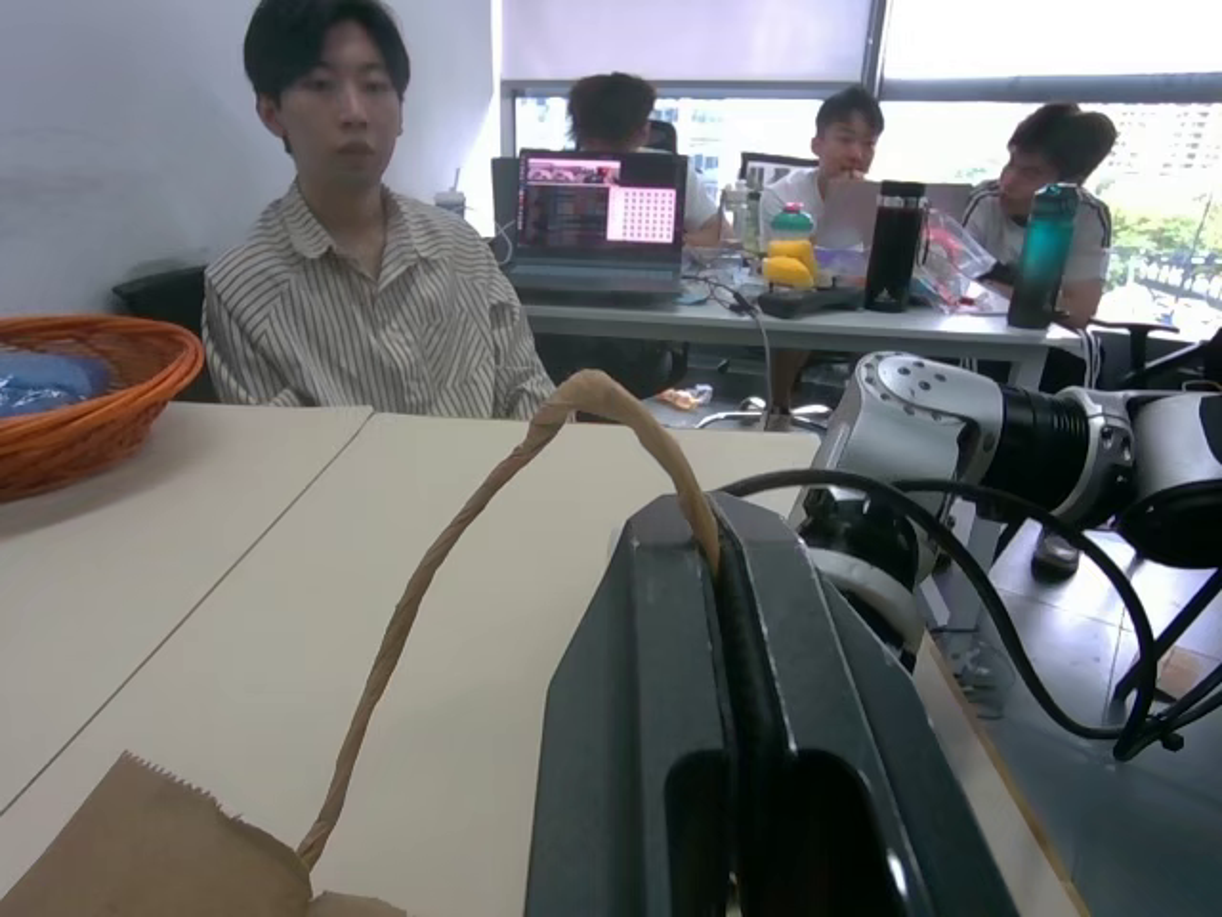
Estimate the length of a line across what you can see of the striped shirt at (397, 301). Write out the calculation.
Real span: about 41.4 cm
Edge pixels: (207, 290), (520, 309)
Span in the image = sqrt((520 - 207)^2 + (309 - 290)^2) = 314 px
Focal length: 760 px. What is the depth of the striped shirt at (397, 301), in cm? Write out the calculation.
Depth = focal length * real span / span in the image = 760 * 41.4 / 314 = 100.2 cm
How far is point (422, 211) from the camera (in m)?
1.052
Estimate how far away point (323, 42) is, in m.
0.866
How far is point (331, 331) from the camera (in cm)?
94.9
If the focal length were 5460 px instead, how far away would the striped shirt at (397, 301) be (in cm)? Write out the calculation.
Depth = focal length * real span / span in the image = 5460 * 41.4 / 314 = 719.9 cm
